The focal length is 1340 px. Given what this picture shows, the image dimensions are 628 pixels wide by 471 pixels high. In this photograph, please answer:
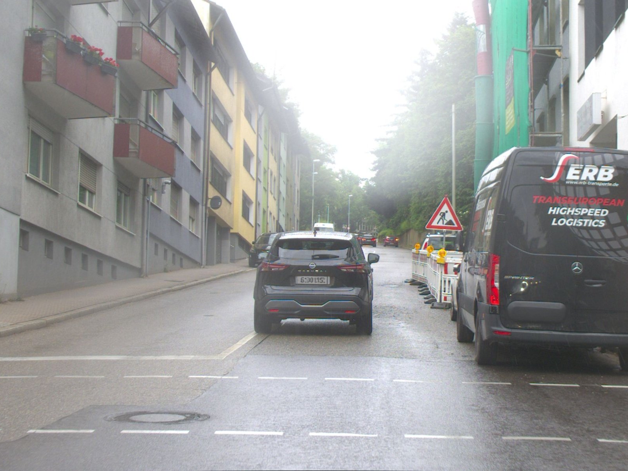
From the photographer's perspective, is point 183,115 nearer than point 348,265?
No

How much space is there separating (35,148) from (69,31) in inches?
193

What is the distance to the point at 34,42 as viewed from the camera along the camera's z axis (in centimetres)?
2785

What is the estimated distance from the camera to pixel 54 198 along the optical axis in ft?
98.2

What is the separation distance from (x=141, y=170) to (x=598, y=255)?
26.8 meters

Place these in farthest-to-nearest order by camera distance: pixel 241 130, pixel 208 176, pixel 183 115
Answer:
pixel 241 130
pixel 208 176
pixel 183 115

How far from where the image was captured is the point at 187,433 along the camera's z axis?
33.0ft

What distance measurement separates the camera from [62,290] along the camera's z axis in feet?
102

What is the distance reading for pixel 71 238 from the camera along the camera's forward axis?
31.9 meters

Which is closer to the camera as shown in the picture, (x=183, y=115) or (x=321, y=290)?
(x=321, y=290)

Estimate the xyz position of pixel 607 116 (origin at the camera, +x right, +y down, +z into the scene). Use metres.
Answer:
(5.52, -2.22, 25.40)

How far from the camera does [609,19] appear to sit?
27449 mm

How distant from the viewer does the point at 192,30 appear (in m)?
50.7

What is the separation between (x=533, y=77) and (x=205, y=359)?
60.8 feet

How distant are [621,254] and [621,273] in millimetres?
203

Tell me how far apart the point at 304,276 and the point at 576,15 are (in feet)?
53.5

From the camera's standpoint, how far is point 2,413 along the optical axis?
1109 centimetres

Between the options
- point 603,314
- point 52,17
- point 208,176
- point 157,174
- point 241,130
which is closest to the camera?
point 603,314

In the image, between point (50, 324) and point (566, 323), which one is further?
point (50, 324)

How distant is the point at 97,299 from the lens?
2972 cm

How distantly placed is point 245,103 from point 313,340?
49205mm

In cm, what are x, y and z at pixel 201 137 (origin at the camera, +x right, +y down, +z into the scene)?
(-450, -385, 5352)

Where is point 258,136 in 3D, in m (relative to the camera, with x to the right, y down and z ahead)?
(-3.05, -5.48, 74.42)
